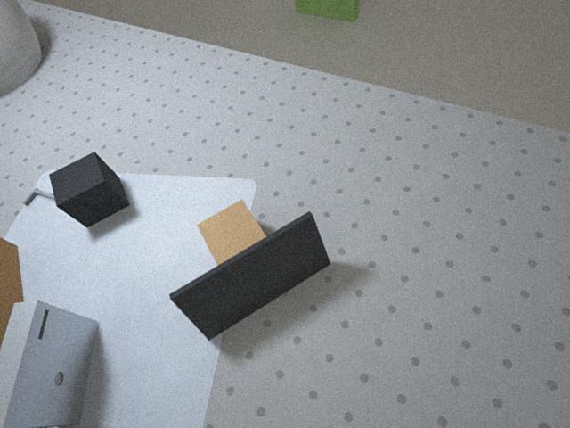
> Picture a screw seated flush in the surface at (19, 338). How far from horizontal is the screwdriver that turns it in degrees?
roughly 90°
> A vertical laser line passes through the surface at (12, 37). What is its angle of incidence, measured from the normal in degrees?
roughly 82°
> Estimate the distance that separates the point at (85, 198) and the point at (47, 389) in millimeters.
roughly 212 mm
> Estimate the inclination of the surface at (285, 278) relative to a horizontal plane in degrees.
roughly 68°
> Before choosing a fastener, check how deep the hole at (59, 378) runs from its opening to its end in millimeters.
roughly 3 mm
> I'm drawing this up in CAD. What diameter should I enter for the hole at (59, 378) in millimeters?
roughly 12 mm
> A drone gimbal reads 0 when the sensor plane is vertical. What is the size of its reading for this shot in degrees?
roughly 60°
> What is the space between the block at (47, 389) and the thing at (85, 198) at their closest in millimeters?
roughly 128 mm
